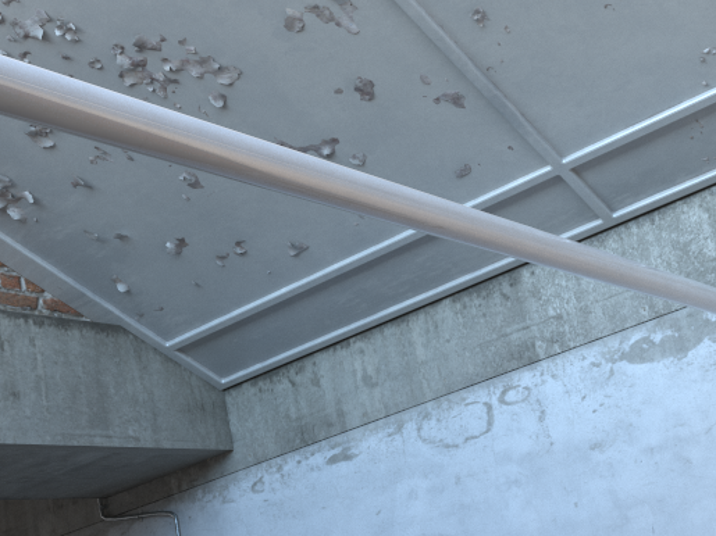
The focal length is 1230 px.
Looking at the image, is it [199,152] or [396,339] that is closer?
[199,152]

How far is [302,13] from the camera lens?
484 centimetres

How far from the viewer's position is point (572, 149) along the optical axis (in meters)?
5.25

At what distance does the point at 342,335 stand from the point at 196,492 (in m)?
1.37

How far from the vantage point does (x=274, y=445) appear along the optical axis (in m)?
6.68

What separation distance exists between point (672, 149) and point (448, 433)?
5.82ft

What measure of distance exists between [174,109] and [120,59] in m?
0.33

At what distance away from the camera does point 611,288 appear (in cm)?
555

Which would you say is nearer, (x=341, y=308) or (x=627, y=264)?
(x=627, y=264)

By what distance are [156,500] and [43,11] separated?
325 centimetres

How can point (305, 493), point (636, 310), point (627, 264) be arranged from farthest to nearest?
point (305, 493) → point (636, 310) → point (627, 264)

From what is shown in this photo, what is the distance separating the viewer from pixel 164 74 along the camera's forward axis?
16.9 ft

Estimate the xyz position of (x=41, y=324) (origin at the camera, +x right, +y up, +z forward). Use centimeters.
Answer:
(-156, -28, 614)

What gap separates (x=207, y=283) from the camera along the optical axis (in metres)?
6.24

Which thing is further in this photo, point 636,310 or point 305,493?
point 305,493

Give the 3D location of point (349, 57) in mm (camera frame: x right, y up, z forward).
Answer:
(-31, 836, 4985)

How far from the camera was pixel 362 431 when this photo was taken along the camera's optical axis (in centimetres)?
632

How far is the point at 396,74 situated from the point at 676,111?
1141mm

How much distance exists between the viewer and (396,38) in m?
4.88

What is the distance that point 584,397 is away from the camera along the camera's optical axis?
5550mm

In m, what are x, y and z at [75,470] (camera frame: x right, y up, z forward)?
(-1.49, -1.07, 6.54)

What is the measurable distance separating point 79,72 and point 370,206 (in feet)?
8.97

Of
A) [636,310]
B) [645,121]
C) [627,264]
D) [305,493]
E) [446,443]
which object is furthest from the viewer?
[305,493]
